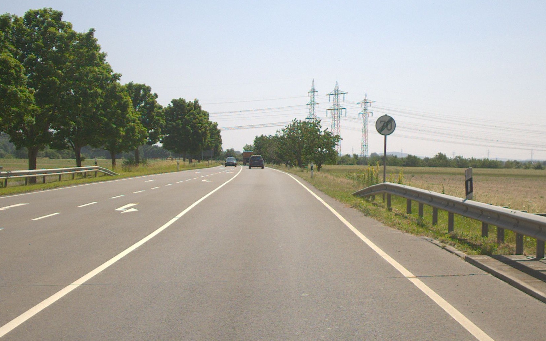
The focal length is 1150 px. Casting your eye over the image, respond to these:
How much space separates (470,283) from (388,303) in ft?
7.56

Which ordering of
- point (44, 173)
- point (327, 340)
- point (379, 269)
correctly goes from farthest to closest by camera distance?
1. point (44, 173)
2. point (379, 269)
3. point (327, 340)

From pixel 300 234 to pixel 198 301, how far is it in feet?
33.3

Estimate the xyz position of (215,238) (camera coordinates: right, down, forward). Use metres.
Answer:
(-1.03, 1.20, 20.42)

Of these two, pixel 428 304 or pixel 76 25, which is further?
pixel 76 25

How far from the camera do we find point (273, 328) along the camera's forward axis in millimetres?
9789

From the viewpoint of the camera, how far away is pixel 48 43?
202 feet

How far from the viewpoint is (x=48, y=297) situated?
11647mm

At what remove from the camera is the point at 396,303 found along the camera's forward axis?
1127 cm

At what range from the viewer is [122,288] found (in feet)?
41.5

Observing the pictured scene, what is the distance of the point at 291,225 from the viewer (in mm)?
24346

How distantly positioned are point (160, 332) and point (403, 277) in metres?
4.99

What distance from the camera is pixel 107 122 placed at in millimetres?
77740

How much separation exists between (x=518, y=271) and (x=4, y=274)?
628 centimetres

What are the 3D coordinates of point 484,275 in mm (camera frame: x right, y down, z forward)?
(2616, 1289, 14134)

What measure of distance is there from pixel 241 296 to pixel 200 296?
436 mm

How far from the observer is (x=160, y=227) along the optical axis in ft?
76.2

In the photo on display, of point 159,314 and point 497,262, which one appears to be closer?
point 159,314

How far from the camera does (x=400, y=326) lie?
979 centimetres

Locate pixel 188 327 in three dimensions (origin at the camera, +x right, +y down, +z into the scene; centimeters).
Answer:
(-73, 133, 983)

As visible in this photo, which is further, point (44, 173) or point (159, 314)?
point (44, 173)

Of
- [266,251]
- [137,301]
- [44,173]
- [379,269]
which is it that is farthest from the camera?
[44,173]

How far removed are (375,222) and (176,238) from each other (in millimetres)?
6446
